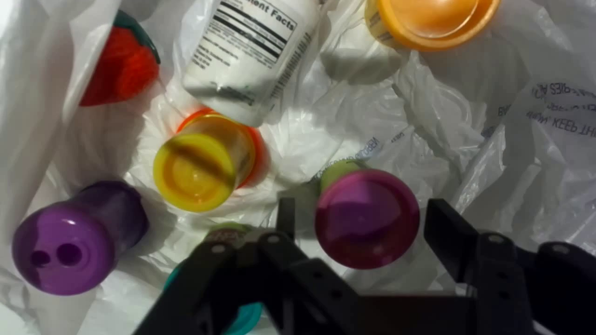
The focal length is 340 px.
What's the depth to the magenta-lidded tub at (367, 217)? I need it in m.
0.168 metres
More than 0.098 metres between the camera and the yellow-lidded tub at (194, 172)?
Yes
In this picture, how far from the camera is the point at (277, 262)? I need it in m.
0.108 metres
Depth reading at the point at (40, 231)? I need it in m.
0.155 metres
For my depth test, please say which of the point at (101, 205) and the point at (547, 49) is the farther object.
The point at (101, 205)
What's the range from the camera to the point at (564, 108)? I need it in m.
0.162 metres
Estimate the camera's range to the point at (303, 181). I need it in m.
0.204 metres
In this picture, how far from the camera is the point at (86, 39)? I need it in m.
0.138 metres
